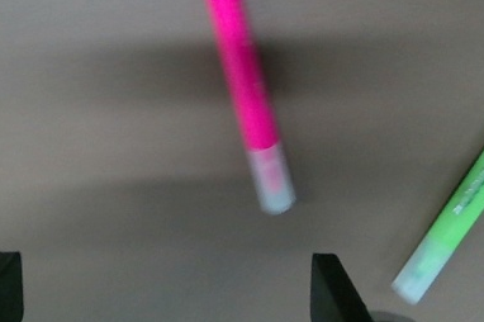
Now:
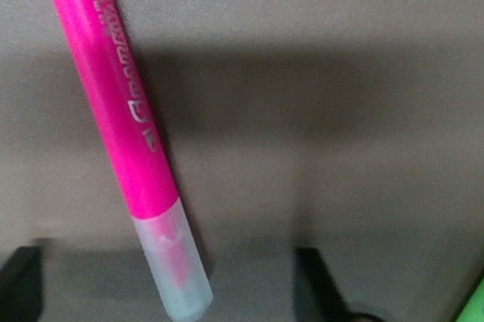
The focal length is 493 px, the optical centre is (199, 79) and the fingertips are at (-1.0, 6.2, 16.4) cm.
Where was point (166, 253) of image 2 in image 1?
[267, 172]
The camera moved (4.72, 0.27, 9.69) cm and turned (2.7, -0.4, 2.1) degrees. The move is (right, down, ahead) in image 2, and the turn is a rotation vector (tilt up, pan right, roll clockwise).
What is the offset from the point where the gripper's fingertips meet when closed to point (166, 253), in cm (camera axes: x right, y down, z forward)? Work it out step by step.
Same point in image 1: (267, 172)
Lens distortion: small
With the camera's turn undone = (267, 172) rotated by (-2.7, 0.4, -2.1) degrees = (275, 194)
Parallax in x = 275 - 166 = 109 px
Pixels from centre = 275 - 199 = 76 px
Depth = (focal length * move right - pixels from centre * move ahead) / parallax = (493 * 4.72 - 76 * 9.69) / 109 = (2326.96 - 736.44) / 109 = 1590.52 / 109 = 14.6 cm
Right of the camera = (x - centre x) * depth / focal length = (166 - 199) * 14.6 / 493 = -1.0 cm
Down from the camera = (y - centre y) * depth / focal length = (253 - 79) * 14.6 / 493 = 5.2 cm
From the fingertips = (right, down, depth) - fingertips = (-1.0, 5.2, 14.6) - (-1.0, 6.2, 16.4) = (0.0, -1.0, -1.8) cm
Is that point where the fingertips would close? maybe
